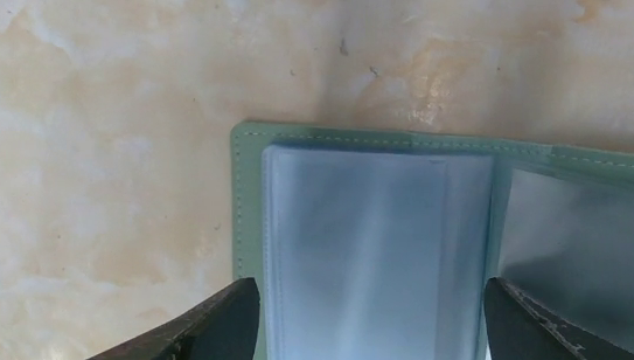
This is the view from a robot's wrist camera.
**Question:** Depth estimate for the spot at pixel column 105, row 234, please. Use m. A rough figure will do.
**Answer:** Approx. 0.20 m

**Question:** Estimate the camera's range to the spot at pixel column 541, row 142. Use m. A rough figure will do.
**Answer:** Approx. 0.14 m

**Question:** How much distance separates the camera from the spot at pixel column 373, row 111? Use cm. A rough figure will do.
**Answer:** Approx. 16 cm

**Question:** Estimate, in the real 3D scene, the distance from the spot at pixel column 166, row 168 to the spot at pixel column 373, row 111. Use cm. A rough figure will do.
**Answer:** Approx. 8 cm

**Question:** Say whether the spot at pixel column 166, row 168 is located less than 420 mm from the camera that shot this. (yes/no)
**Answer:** Yes

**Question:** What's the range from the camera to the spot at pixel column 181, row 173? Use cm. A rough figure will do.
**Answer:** Approx. 18 cm

